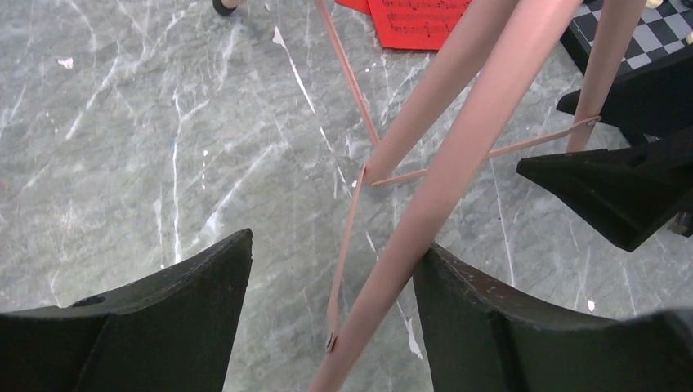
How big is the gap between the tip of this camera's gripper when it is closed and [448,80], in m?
0.09

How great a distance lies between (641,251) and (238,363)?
39.4cm

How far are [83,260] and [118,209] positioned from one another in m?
0.04

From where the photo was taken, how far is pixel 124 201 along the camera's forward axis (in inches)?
10.44

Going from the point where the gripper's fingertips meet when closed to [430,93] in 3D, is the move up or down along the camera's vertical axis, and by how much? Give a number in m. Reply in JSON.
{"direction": "up", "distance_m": 0.067}

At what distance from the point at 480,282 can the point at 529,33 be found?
0.212ft

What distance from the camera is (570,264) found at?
33.0 cm

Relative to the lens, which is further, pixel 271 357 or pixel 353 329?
pixel 271 357

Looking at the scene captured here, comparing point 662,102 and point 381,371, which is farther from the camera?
point 381,371

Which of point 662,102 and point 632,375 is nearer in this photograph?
point 632,375

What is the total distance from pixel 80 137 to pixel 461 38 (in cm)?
28.6

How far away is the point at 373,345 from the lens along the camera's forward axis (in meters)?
0.27

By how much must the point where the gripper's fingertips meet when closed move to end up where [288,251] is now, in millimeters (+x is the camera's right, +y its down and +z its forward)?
(-39, 24, 130)

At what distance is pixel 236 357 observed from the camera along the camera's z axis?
0.819 ft

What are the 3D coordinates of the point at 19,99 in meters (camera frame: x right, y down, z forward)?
(-0.253, -0.077, 0.271)

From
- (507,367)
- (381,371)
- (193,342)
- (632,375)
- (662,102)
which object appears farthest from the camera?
(381,371)

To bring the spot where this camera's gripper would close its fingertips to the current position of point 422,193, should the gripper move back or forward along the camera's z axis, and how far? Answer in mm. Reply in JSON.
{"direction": "back", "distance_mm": 36}

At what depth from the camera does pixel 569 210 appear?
348 millimetres

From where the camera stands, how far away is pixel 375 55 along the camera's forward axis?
0.36 metres

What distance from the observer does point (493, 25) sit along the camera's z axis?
0.13 metres

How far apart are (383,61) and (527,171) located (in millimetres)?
191

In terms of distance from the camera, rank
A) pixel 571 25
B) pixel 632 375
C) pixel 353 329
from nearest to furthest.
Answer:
pixel 632 375 → pixel 353 329 → pixel 571 25

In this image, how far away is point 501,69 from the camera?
0.09 metres

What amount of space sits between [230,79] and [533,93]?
31.8 cm

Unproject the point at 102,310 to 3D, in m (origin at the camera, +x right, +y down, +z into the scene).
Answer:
(-0.048, 0.022, 0.069)

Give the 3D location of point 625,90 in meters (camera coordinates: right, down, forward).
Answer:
(0.175, -0.068, 0.218)

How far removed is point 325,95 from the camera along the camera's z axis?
0.33 meters
